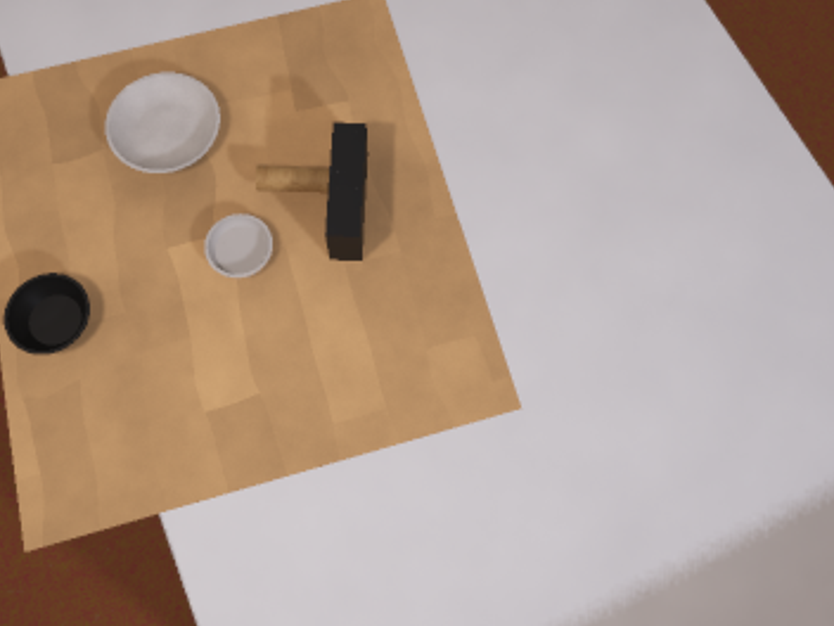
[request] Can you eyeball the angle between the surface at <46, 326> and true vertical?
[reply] Around 89 degrees
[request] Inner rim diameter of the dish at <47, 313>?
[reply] Around 56 millimetres
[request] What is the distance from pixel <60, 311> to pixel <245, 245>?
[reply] Around 145 millimetres
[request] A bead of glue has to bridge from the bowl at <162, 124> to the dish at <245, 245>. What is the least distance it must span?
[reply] Around 52 millimetres
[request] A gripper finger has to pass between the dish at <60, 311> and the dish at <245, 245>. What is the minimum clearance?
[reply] Around 89 millimetres
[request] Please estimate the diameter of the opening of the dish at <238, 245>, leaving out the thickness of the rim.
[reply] Around 47 millimetres
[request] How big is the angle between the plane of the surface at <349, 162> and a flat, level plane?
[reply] Around 0 degrees
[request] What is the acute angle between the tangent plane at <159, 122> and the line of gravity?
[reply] Around 90 degrees
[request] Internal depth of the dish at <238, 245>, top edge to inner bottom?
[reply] Around 10 millimetres
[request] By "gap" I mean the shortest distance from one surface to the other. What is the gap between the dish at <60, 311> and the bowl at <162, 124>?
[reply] Around 97 millimetres
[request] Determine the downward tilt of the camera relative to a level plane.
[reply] Around 74 degrees
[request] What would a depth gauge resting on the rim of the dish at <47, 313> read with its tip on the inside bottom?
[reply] Around 17 millimetres
